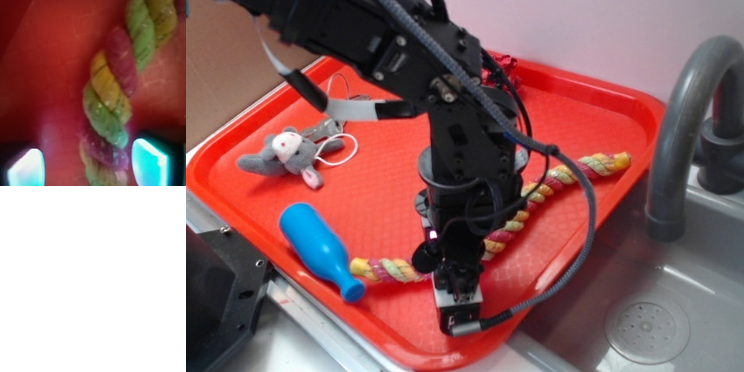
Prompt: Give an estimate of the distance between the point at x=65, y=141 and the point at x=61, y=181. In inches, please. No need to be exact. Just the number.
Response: 1

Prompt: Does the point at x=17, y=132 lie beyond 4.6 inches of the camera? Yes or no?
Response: No.

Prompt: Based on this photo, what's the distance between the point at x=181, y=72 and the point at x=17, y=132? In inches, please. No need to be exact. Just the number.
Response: 3

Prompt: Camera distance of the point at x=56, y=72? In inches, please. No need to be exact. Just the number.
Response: 2

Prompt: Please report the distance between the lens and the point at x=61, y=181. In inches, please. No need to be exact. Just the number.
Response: 3

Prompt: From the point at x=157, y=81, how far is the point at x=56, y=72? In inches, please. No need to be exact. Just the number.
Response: 2

